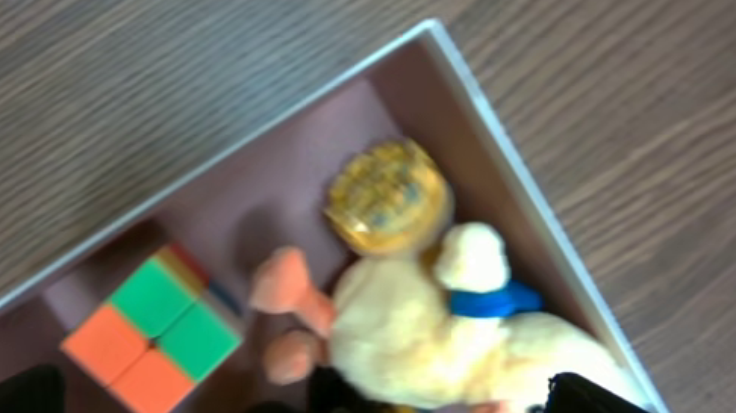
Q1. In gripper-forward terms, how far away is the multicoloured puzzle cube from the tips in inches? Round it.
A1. 3 in.

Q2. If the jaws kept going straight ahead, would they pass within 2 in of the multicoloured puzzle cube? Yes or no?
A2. No.

